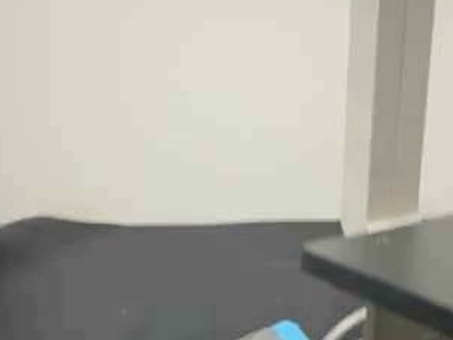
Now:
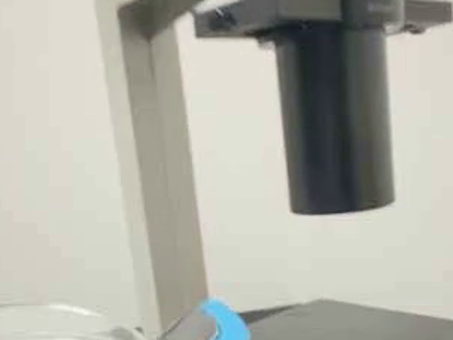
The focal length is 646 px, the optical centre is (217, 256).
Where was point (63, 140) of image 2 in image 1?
[211, 22]
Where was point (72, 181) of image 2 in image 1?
[215, 67]
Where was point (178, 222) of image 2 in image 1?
[398, 88]
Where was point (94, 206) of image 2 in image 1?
[234, 96]
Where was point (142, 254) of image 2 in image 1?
[354, 120]
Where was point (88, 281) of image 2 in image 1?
[219, 174]
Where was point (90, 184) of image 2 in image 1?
[233, 72]
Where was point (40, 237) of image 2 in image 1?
[177, 124]
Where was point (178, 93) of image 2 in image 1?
out of view
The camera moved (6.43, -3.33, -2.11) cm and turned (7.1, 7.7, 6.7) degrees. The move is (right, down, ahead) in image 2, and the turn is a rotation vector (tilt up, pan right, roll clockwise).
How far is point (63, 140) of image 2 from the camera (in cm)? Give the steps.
In image 1: (211, 22)
Lens distortion: small
Corrected for the turn = (211, 22) rotated by (-7.1, -7.7, -6.7) degrees = (103, 114)
Parallax in x = 103 − 63 = 40 px
Pixels from centre = 103 − 217 = -114 px
Depth = (focal length × move right − pixels from centre × move ahead) / parallax = (646 × 6.43 − (-114) × (-2.11)) / 40 = (4153.78 − 240.54) / 40 = 3913.24 / 40 = 97.8 cm
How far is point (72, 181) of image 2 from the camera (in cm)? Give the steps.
In image 1: (215, 67)
Lens distortion: small
Corrected for the turn = (215, 67) rotated by (-7.1, -7.7, -6.7) degrees = (112, 156)
Parallax in x = 112 − 72 = 40 px
Pixels from centre = 112 − 217 = -105 px
Depth = (focal length × move right − pixels from centre × move ahead) / parallax = (646 × 6.43 − (-105) × (-2.11)) / 40 = (4153.78 − 221.55) / 40 = 3932.23 / 40 = 98.3 cm
